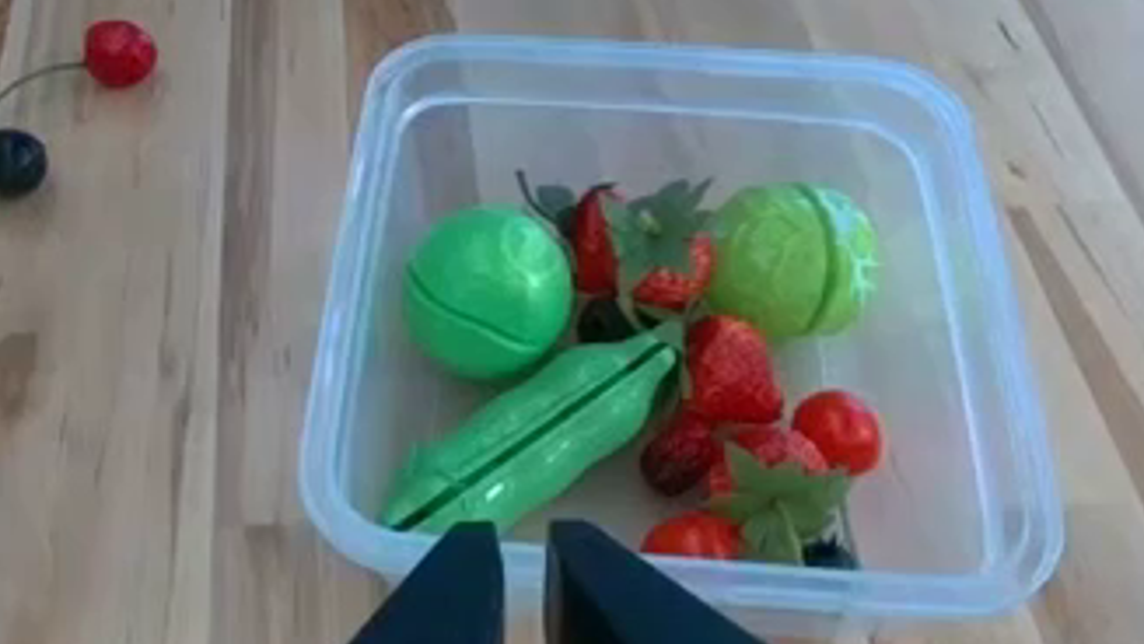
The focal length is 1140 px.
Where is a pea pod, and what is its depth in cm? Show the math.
Location: (568, 418)
Opposite edges: (502, 397), (565, 489)
Span in pixels = √((565 - 502)² + (489 - 397)²) = 112 px
True span ≈ 3.3 cm
Depth = focal length × true span / span in pixels = 1140 × 3.3 / 112 = 33.6 cm
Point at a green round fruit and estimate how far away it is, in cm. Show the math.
Location: (491, 271)
Opposite edges: (489, 208), (489, 376)
Span in pixels = 376 - 208 = 168 px
True span ≈ 5.6 cm
Depth = focal length × true span / span in pixels = 1140 × 5.6 / 168 = 38.0 cm
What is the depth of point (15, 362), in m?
0.394
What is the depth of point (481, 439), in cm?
33.7
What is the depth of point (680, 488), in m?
0.349
